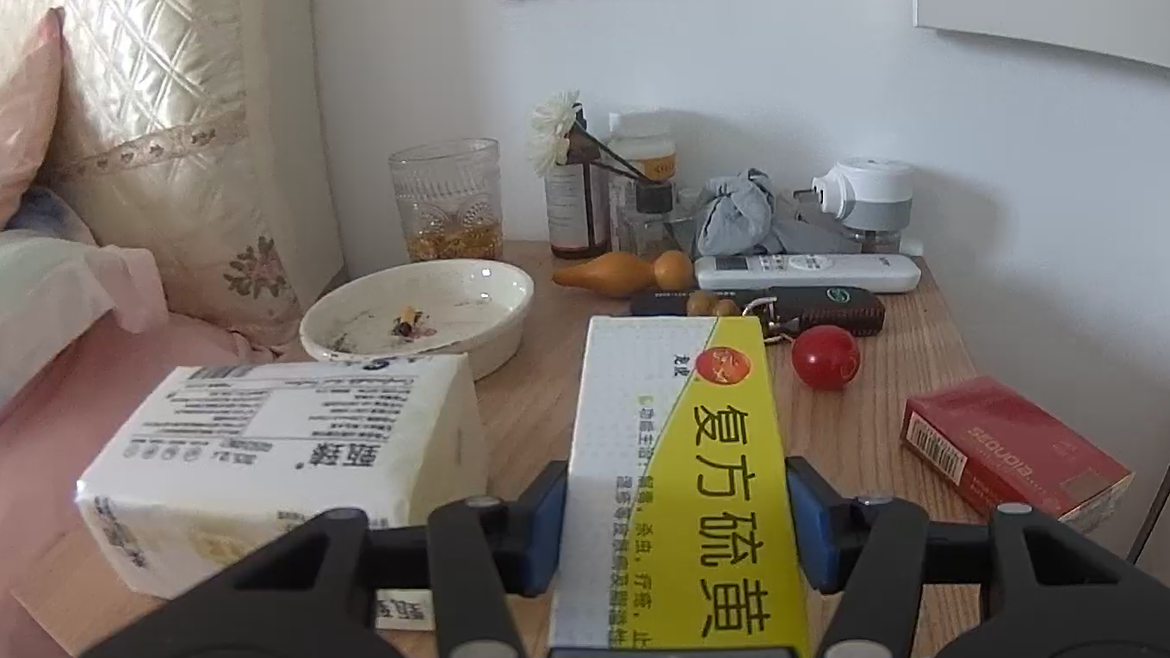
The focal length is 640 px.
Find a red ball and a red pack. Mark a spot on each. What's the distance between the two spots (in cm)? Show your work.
Red ball: pixel (826, 356), depth: about 27.7 cm
Red pack: pixel (985, 438), depth: about 21.0 cm
Offset in the image plane: about 5.3 cm
Depth offset = 27.7 - 21.0 = 6.7 cm
Total distance = sqrt(offset in the image plane^2 + depth offset^2) = sqrt(5.3^2 + 6.7^2) = 8.5 cm
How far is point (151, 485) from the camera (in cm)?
13.6
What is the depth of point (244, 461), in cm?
14.7
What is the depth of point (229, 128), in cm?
39.4
